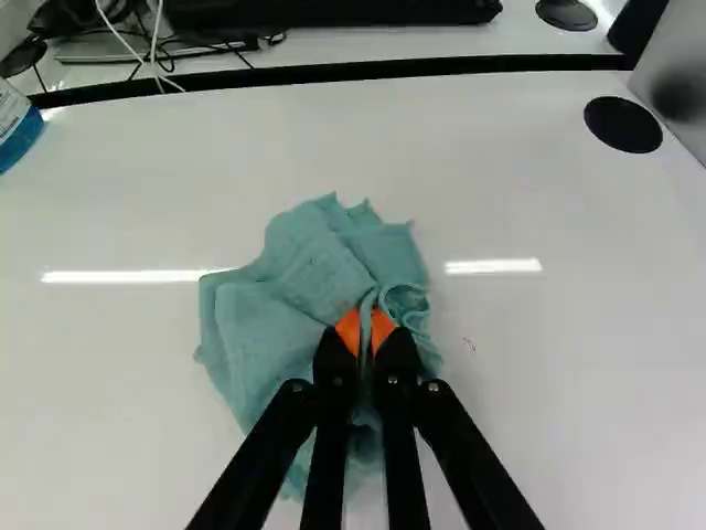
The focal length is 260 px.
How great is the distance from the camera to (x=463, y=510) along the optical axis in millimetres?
95

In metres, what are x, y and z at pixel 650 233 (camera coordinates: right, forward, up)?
(0.273, 0.244, 0.039)

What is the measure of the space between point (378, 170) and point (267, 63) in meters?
0.227

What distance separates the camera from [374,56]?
340 mm

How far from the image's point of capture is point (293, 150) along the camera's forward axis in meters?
0.290

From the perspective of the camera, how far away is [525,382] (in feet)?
0.651

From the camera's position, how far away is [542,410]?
0.627 feet

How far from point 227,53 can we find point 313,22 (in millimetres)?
124

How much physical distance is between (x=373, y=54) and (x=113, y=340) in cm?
42.9

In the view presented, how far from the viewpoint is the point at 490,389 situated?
7.74 inches

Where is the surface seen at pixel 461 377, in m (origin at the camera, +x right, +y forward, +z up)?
(0.075, 0.200, -0.078)

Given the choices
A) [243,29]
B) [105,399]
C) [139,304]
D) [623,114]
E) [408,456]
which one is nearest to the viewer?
[408,456]

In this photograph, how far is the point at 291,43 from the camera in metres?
0.354

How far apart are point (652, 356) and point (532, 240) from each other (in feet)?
0.422

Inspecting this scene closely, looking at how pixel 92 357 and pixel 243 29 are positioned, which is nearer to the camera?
pixel 92 357

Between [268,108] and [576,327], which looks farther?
[268,108]

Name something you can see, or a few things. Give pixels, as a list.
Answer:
- towel (303, 271)

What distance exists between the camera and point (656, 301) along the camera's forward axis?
21.9 cm
